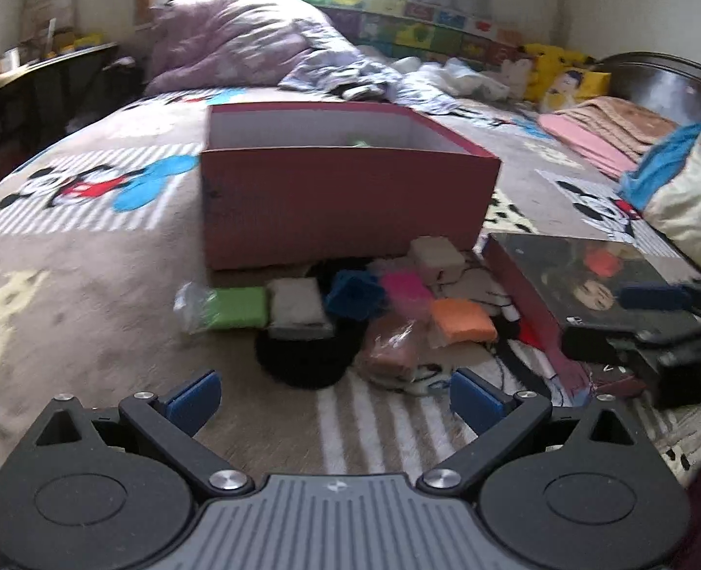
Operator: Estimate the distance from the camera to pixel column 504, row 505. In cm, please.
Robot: 5.1 cm
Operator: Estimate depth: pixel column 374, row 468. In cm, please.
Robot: 19.7 cm
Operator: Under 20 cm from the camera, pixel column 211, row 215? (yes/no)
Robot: no
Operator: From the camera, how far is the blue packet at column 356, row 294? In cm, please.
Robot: 27.7 cm
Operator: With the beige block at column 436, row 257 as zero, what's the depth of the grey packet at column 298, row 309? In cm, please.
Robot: -5.3 cm
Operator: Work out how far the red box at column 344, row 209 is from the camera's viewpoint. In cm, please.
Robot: 30.4 cm
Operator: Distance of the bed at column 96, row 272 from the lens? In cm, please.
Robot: 28.5 cm
